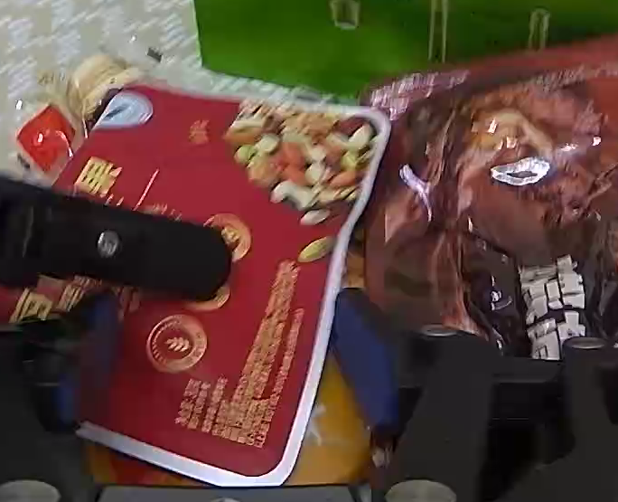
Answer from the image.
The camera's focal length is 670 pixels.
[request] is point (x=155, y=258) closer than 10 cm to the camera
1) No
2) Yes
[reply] 1) No
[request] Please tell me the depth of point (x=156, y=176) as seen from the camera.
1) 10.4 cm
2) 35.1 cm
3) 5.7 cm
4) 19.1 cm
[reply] 4) 19.1 cm
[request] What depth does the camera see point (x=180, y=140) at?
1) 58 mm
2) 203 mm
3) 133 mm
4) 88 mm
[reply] 2) 203 mm
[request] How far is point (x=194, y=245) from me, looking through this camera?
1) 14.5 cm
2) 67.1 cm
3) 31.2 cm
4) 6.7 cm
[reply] 1) 14.5 cm
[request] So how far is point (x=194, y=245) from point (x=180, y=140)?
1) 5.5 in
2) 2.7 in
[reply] 2) 2.7 in
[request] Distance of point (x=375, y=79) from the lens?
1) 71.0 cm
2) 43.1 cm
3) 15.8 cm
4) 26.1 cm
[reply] 4) 26.1 cm
